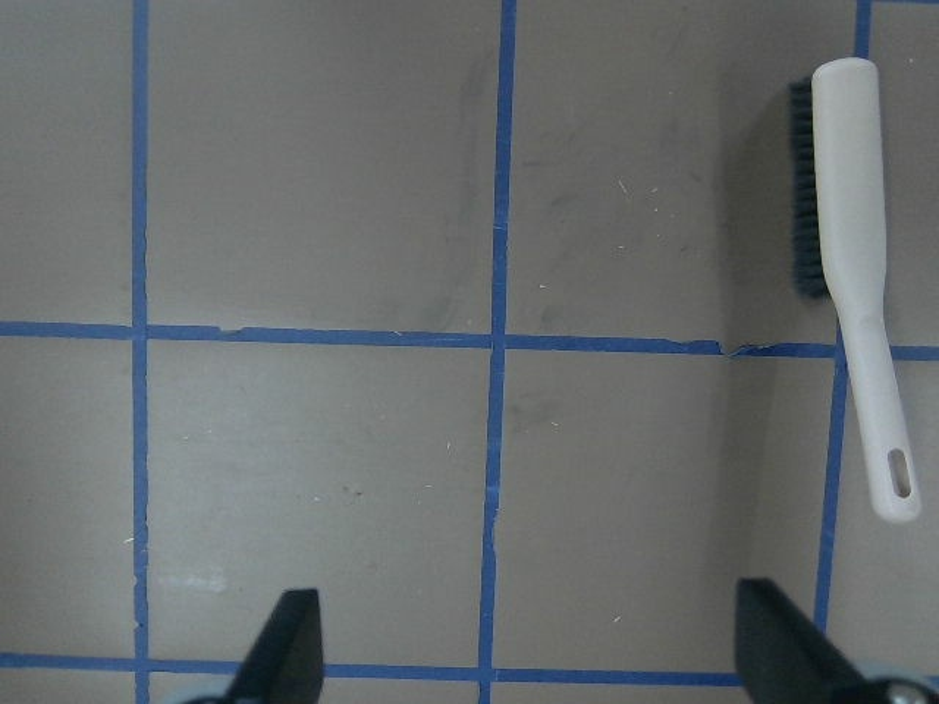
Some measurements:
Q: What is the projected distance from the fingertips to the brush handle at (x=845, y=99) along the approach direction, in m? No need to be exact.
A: 0.27m
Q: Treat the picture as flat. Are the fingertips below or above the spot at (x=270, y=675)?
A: above
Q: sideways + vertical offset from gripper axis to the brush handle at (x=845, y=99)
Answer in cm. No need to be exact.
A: right 21cm and up 18cm
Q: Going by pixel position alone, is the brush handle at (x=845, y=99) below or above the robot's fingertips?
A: above
